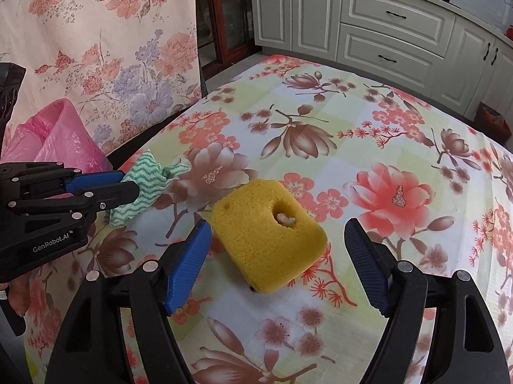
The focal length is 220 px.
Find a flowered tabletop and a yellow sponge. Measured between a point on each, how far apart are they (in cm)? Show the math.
Flowered tabletop: pixel (400, 154), depth ≈ 19.4 cm
Yellow sponge: pixel (267, 240), depth ≈ 11.7 cm
Difference across the image ≈ 14.0 cm
Depth difference = 19.4 - 11.7 = 7.7 cm
Straight-line distance = sqrt(difference across the image^2 + depth difference^2) = sqrt(14.0^2 + 7.7^2) = 16.0 cm
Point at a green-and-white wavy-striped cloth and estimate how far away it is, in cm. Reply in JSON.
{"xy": [146, 187], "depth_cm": 15.5}
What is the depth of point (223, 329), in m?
0.108
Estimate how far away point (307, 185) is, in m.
0.177
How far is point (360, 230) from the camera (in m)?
0.099
